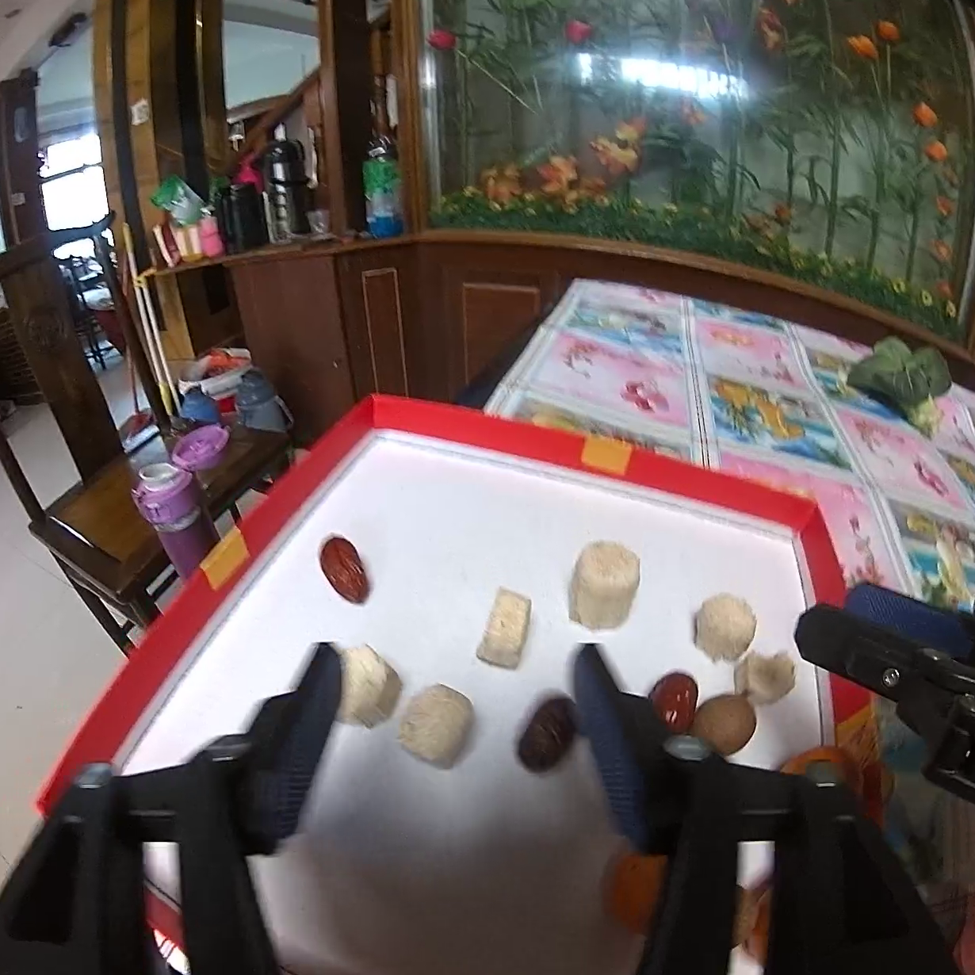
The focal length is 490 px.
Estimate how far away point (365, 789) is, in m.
0.14
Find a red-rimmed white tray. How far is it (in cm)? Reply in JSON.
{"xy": [421, 892], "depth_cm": 11.3}
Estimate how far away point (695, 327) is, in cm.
48.6
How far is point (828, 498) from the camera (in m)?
0.26
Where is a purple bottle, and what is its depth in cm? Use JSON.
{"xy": [170, 495], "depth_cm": 40.6}
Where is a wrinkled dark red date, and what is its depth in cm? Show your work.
Pixel: (342, 563)
Opposite edges: (328, 539), (360, 602)
Span in pixels = √((360 - 328)² + (602 - 539)²) = 71 px
Physical span ≈ 3.0 cm
Distance = focal length · physical span / span in pixels = 490 · 3.0 / 71 = 20.7 cm
